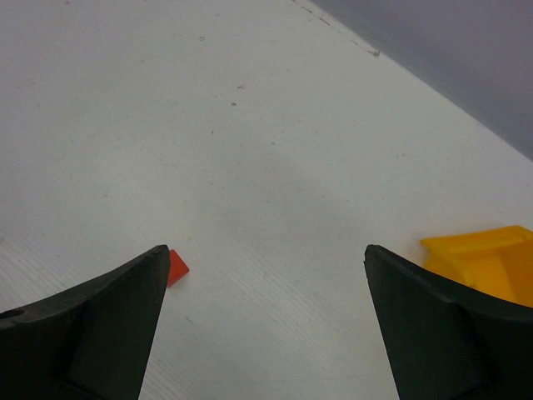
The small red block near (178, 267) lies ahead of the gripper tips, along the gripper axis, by 8 centimeters.
